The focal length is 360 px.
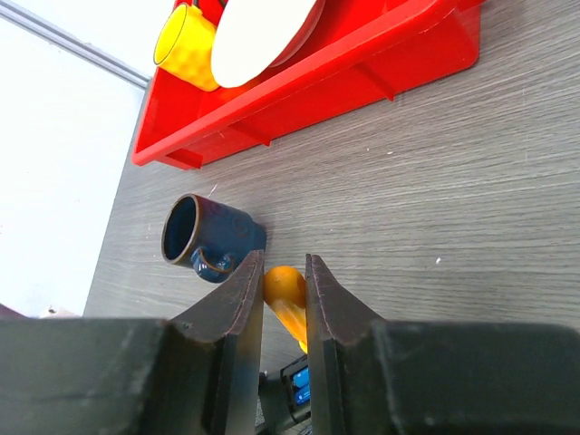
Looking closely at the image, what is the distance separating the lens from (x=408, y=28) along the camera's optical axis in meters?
0.18

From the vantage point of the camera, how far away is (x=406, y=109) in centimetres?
26.4

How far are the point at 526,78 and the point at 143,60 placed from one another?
2.700 feet

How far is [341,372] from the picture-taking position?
1.98 inches

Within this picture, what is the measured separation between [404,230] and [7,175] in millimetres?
791

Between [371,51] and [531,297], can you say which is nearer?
[531,297]

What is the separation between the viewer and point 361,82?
0.830 ft

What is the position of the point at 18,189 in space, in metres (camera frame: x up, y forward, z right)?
(0.055, 0.706, -0.549)

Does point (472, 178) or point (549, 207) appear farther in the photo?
point (472, 178)

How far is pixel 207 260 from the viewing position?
0.28m

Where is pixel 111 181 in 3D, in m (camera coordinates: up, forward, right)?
(0.079, 0.782, -0.400)

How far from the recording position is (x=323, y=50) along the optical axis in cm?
22.6

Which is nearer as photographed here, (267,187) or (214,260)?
(214,260)

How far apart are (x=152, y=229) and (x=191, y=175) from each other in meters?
0.12

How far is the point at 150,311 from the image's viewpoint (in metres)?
0.48

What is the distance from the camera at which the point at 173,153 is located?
1.420ft

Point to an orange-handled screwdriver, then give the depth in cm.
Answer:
(286,294), 13.4 cm
